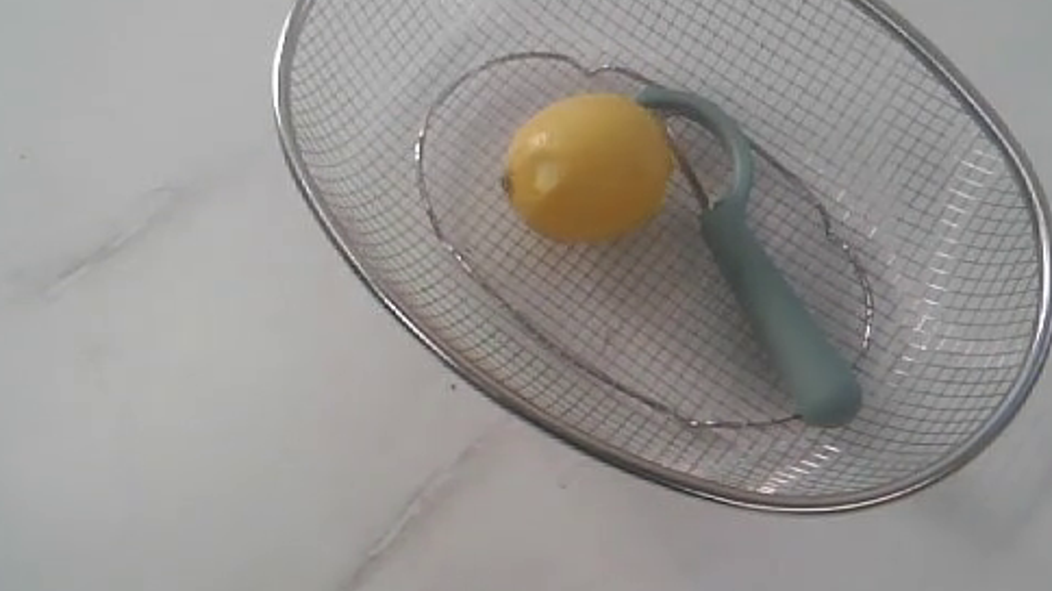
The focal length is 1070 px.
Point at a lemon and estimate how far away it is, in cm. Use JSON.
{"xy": [590, 161], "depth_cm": 39.4}
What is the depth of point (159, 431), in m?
0.441
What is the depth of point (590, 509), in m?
0.422
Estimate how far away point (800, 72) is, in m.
0.437
